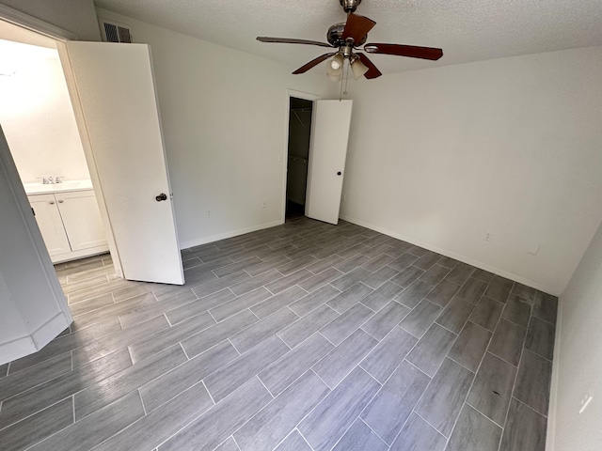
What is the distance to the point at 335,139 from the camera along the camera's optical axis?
3.95 m

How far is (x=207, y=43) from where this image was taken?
2.66 meters

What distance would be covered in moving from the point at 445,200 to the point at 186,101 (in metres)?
3.64

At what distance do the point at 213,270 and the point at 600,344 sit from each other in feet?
9.94

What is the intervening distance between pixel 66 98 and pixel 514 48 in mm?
4727

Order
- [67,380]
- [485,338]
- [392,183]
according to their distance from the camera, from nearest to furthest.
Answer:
[67,380] < [485,338] < [392,183]

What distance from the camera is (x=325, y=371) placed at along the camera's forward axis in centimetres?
163

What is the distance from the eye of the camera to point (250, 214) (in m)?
3.75

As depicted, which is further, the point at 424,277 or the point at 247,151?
the point at 247,151

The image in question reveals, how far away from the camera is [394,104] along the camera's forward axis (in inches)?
139

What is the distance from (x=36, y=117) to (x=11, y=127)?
219 mm

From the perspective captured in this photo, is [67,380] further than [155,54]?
No

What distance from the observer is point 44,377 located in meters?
1.49

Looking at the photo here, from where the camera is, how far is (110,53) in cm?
178

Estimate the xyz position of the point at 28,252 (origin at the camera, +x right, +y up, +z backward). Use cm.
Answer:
(-192, -19, -162)

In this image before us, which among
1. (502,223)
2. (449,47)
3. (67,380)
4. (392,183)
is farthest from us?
(392,183)

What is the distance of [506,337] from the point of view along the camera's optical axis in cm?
201

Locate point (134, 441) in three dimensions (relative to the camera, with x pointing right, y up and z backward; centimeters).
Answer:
(-87, -113, -120)

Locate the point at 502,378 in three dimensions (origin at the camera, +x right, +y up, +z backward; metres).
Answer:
(1.46, -1.10, -1.66)

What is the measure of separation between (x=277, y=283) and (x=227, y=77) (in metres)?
2.63

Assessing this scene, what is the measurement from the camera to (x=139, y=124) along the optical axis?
1944 mm

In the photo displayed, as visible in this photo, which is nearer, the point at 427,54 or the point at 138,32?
the point at 427,54

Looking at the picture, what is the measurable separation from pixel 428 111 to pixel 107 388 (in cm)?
438
